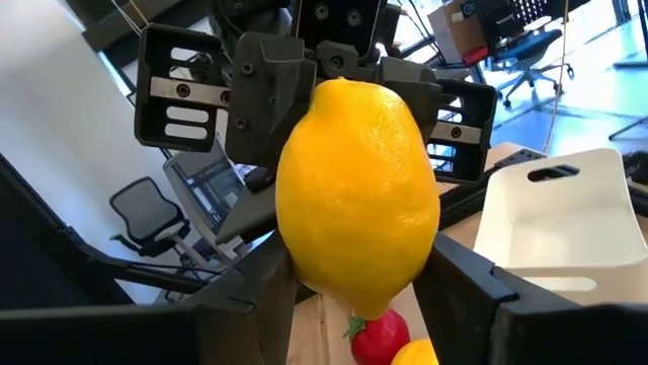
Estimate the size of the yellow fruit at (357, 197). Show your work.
Real span ≈ 5.6 cm
Edge pixels: (309, 286), (408, 107)
Span in the image = √((408 − 309)² + (286 − 107)²) = 205 px
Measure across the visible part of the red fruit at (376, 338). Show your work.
Real span ≈ 6.1 cm
Edge pixels: (351, 344), (408, 333)
Span in the image = √((408 − 351)² + (344 − 333)²) = 58 px
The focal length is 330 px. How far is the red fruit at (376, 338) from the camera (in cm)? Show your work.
Depth = focal length × real span / span in the image = 330 × 6.1 / 58 = 34.7 cm
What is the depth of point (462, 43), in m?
2.008
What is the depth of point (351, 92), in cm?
8.9
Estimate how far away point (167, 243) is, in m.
2.902
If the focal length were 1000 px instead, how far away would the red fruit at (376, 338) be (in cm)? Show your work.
Depth = focal length × real span / span in the image = 1000 × 6.1 / 58 = 105.2 cm
